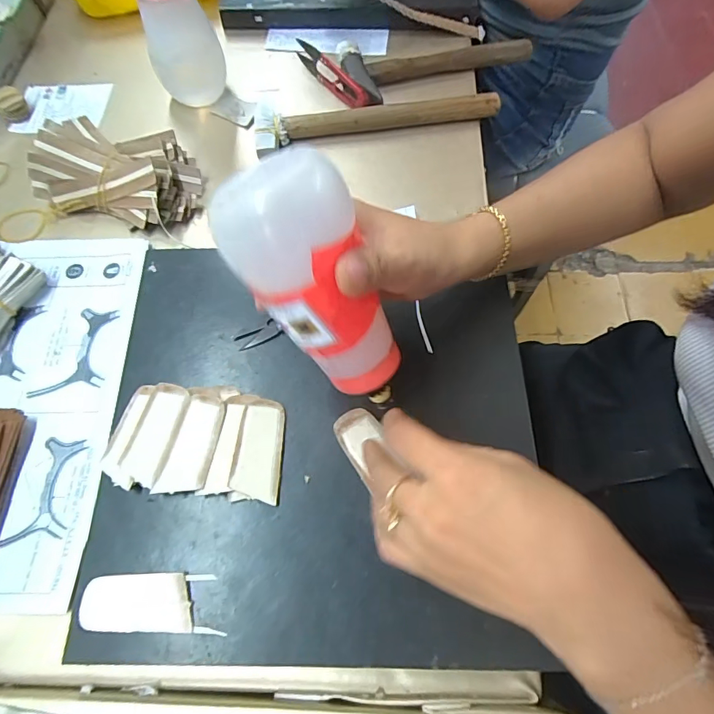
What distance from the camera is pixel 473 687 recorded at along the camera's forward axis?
0.886 ft

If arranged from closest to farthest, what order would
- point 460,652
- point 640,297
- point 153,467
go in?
point 460,652
point 153,467
point 640,297

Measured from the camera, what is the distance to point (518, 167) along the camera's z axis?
678 millimetres

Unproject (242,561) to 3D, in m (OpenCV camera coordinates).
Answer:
(-0.074, 0.133, 0.281)

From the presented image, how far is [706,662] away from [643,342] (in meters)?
0.297

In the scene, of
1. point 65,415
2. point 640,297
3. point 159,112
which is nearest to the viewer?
point 65,415

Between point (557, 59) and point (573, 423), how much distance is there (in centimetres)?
47.7

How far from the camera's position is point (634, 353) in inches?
15.58

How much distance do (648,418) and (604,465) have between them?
0.159 feet

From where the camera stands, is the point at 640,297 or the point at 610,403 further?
the point at 640,297

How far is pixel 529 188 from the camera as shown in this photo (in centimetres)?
30.4

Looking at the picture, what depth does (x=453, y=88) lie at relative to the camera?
493 millimetres

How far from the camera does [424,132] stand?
0.458 meters

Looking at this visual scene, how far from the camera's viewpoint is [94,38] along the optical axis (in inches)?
20.64

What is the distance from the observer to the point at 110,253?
15.63 inches

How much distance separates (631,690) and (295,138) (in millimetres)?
481

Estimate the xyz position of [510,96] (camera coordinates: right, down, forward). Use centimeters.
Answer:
(20.6, -34.9, 58.2)

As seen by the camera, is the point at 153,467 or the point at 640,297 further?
the point at 640,297

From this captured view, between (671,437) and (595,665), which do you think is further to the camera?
(671,437)

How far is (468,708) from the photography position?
10.36 inches

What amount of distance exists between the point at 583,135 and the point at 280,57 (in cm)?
54.8

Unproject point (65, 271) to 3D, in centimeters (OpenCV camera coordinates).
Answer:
(-26.2, -7.7, 39.0)

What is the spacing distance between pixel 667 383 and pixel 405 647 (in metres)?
0.275
